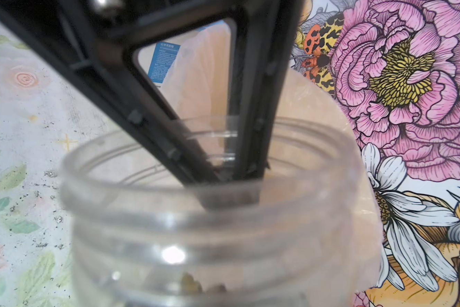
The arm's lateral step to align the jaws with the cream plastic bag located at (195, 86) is 0.7 in left.
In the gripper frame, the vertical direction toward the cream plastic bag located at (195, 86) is up.
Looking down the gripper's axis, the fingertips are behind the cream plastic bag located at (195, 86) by 5.0 in.
